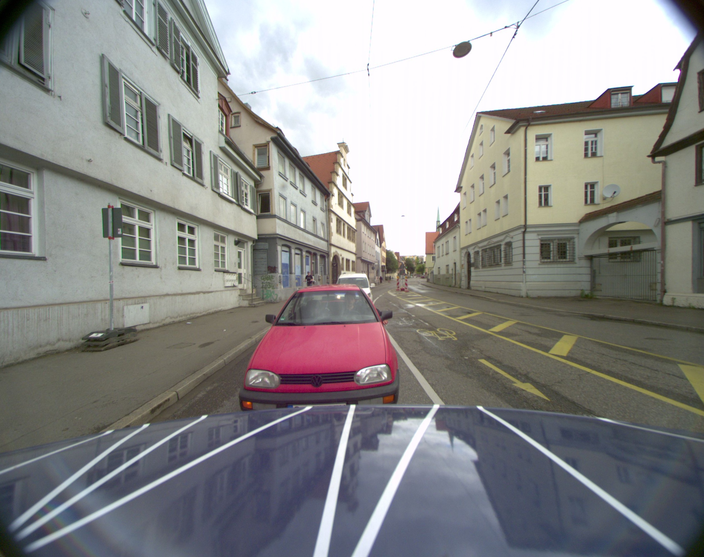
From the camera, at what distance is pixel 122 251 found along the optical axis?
20.5 feet

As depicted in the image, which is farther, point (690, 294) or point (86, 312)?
point (690, 294)

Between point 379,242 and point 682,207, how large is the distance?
47.2 m

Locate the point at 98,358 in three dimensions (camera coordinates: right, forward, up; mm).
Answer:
(-4962, 4816, -1509)

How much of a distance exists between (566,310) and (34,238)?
17164 mm

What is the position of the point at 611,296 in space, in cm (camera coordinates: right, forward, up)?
(1562, 1496, -94)

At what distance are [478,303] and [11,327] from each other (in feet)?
54.8

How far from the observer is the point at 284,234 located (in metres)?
15.1

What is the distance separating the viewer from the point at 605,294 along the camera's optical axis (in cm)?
1501

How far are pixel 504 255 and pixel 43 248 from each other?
2135 centimetres

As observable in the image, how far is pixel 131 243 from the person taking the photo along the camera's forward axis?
657 cm

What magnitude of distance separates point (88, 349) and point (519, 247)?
64.7 ft

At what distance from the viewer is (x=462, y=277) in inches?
1081

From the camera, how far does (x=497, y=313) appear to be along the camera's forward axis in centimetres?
1053

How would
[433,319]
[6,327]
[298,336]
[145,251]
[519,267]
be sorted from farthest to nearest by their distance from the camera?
1. [519,267]
2. [433,319]
3. [145,251]
4. [6,327]
5. [298,336]

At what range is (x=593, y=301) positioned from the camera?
1338 centimetres

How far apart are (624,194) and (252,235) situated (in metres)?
21.5

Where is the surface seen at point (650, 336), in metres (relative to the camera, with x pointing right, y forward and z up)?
(7.90, 6.56, -1.47)

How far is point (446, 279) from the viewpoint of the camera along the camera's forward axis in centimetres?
3453

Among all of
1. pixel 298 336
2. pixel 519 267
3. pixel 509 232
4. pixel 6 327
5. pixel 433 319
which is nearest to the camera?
pixel 298 336

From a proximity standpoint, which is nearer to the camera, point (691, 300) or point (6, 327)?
point (6, 327)

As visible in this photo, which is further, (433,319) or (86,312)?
(433,319)

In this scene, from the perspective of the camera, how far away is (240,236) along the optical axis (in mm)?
12068
